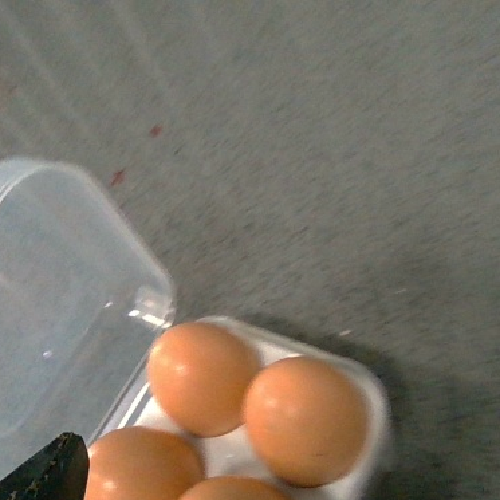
Q: Along the line the hand is pointing, how far ahead of the fingertips does the top egg seen at (x=201, y=369) lie? Reply in plain English.
A: Along the tool axis, the top egg seen at (x=201, y=369) sits beyond the tool tip by 3.4 inches.
Q: Is the gripper pointing at the top egg seen at (x=201, y=369) tightly enough, meaning within 0.9 inches? Reply YES or NO.
A: NO
